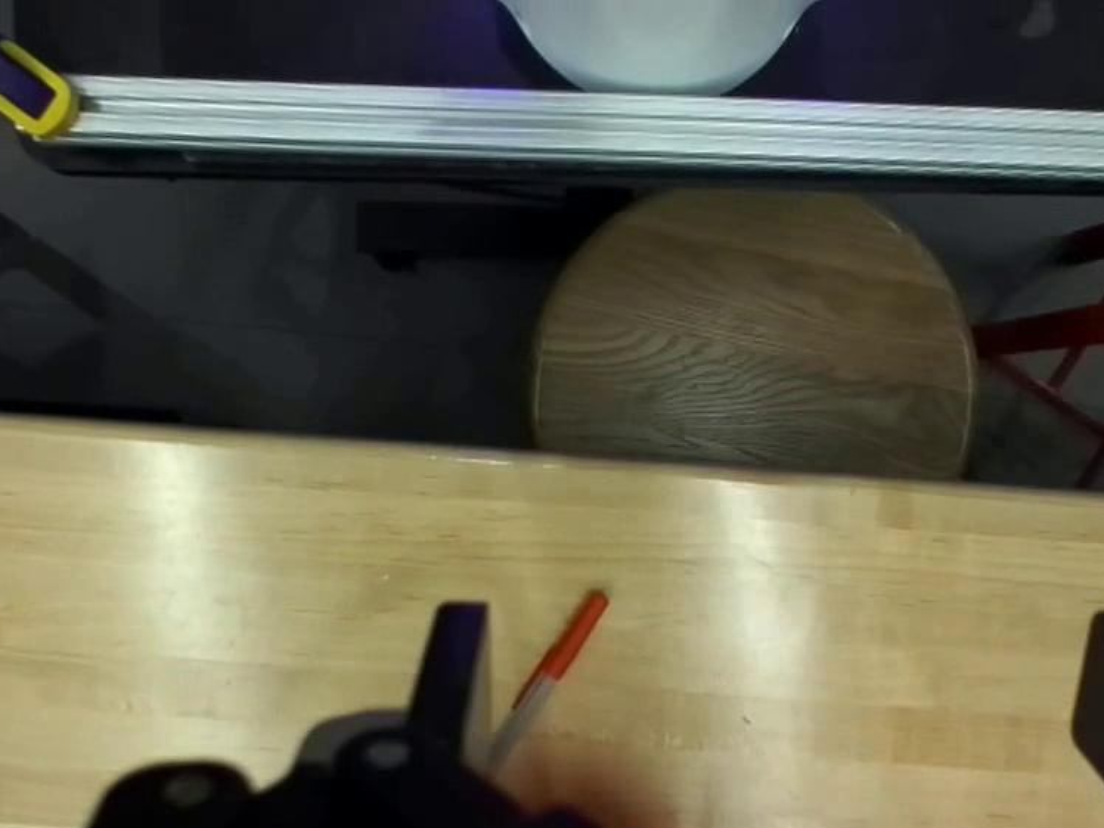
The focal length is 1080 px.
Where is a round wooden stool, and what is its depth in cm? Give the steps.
Location: (750, 326)
Edge pixels: (540, 319), (968, 340)
Apparent size = √((968 - 540)² + (340 - 319)²) = 429 px
Physical size ≈ 31.5 cm
Distance from the camera = focal length × physical size / apparent size = 1080 × 31.5 / 429 = 79.3 cm
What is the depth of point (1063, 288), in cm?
141.5
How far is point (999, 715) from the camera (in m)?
0.496
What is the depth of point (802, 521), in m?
0.486
